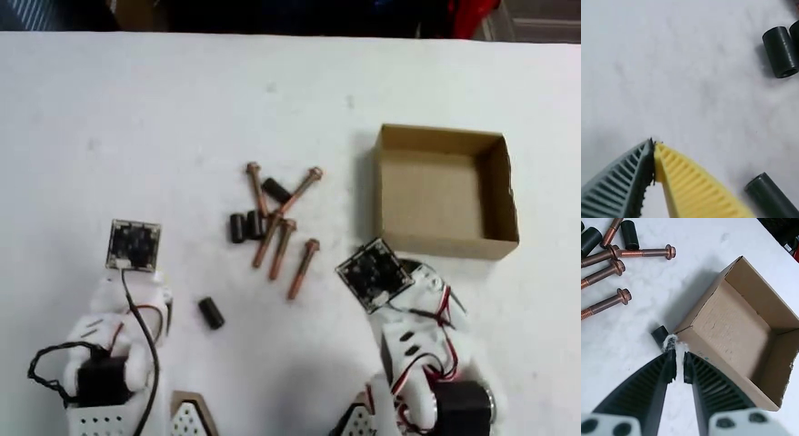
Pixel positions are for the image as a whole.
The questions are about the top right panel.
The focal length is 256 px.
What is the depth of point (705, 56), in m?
0.204
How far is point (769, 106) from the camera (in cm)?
18.5
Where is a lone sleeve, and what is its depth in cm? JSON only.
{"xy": [772, 203], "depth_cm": 15.2}
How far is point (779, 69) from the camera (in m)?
0.181
